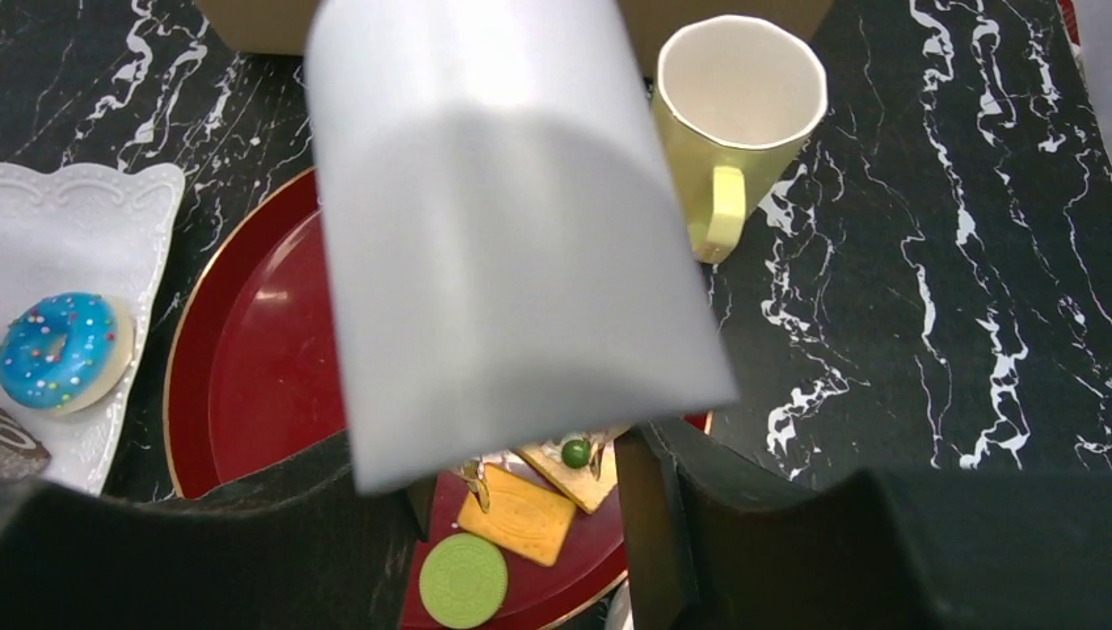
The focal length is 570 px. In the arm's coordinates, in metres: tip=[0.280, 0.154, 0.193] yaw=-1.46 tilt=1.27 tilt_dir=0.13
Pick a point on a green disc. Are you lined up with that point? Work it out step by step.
Green disc: at (464, 578)
Where the gripper would land if lowered vertically: (527, 388)
Error right in the picture ≈ -0.044 m
Error up in the picture ≈ -0.050 m
Picture right, in the arm's axes = (cos(yaw), sin(yaw)) = (cos(-1.46), sin(-1.46)) = (0.111, -0.994)
Picture up, in the arm's axes = (-sin(yaw), cos(yaw)) = (0.994, 0.111)
Move = error right * picture right + error up * picture up = -0.044 * (0.111, -0.994) + (-0.050) * (0.994, 0.111) = (-0.055, 0.038) m
New position = tip + move = (0.280, 0.154) + (-0.055, 0.038) = (0.225, 0.192) m
Length of the move = sqrt((-0.055)^2 + 0.038^2) = 0.067 m
Lined up (within 0.02 m)? 0.067 >= 0.02, so no
